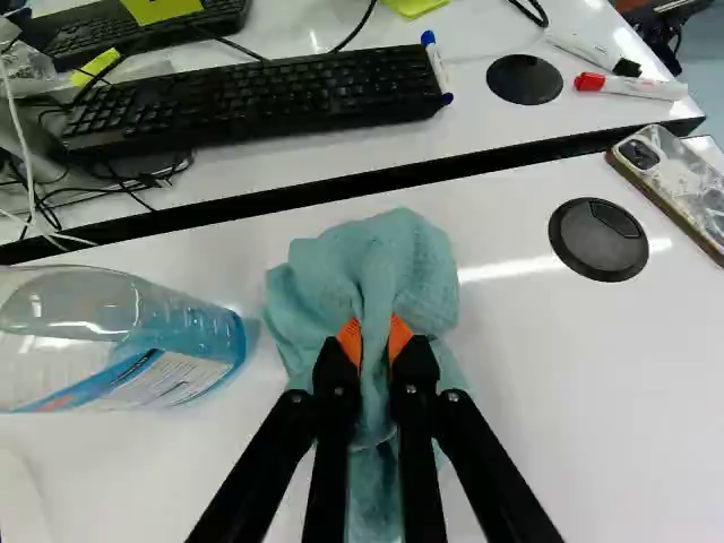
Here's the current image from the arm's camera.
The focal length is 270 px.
Operator: Is the green towel at (414,263) out past 0.27m from the camera? Answer in JSON.
Robot: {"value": false}
Operator: Is the separation between the surface at (141,358) and the camera under 0.28m? Answer in JSON.
Robot: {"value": true}
Operator: Which is the closer of the two, the surface at (208,460) or the surface at (286,404)? Answer in JSON.
Robot: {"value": "surface at (286,404)"}
Operator: i need the depth for the surface at (157,128)
In m, please. Answer in JSON.
Robot: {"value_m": 0.288}
Operator: Which of the surface at (315,15) and the surface at (406,53) is at the greater distance from the camera? Answer in JSON.
Robot: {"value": "surface at (315,15)"}
Operator: Depth estimate for the surface at (562,410), please. In m, please. Answer in JSON.
Robot: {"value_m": 0.210}
Operator: What's the straight distance from the surface at (562,410) over to the green towel at (414,263) (m)? Answer in JSON.
Robot: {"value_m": 0.171}
